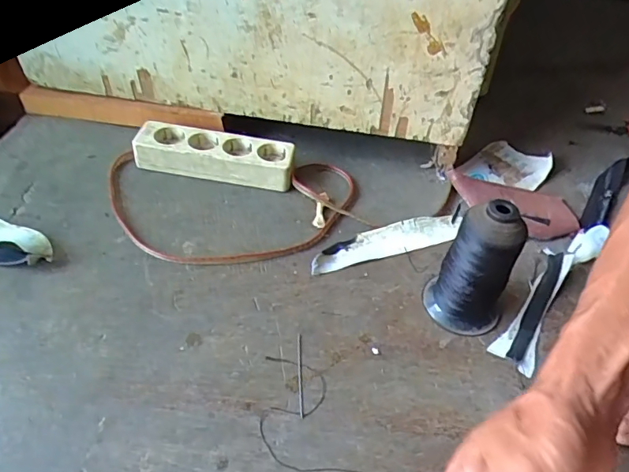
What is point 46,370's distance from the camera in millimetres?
420

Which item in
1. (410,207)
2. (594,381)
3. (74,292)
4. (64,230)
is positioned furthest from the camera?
(410,207)

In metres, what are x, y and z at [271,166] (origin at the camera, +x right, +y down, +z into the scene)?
(-0.052, -0.084, 0.584)

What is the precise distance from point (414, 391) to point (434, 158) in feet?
1.139

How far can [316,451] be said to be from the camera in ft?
1.293

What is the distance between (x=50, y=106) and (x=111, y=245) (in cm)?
27.0

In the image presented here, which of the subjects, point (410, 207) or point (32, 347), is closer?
point (32, 347)

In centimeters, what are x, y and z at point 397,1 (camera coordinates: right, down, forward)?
(8.8, -24.8, 51.0)

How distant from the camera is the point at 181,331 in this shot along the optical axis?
18.02 inches

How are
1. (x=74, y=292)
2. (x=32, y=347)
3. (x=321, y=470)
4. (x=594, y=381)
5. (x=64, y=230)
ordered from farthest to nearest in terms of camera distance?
(x=64, y=230), (x=74, y=292), (x=32, y=347), (x=321, y=470), (x=594, y=381)

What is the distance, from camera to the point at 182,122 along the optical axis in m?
0.630

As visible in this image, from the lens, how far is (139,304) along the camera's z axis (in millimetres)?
475

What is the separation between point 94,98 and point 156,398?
43.6 centimetres

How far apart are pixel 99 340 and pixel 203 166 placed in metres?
0.242

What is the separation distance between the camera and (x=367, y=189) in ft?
2.058

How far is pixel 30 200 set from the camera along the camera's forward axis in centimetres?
55.4

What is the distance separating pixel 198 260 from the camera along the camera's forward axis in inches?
20.37

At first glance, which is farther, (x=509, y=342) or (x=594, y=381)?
(x=509, y=342)

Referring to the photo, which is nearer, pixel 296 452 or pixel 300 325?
pixel 296 452

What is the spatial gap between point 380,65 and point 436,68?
64 millimetres

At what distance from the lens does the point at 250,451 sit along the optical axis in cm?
38.9

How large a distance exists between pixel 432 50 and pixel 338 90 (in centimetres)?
11.9

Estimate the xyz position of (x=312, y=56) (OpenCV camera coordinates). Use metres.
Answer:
(-0.003, -0.210, 0.562)
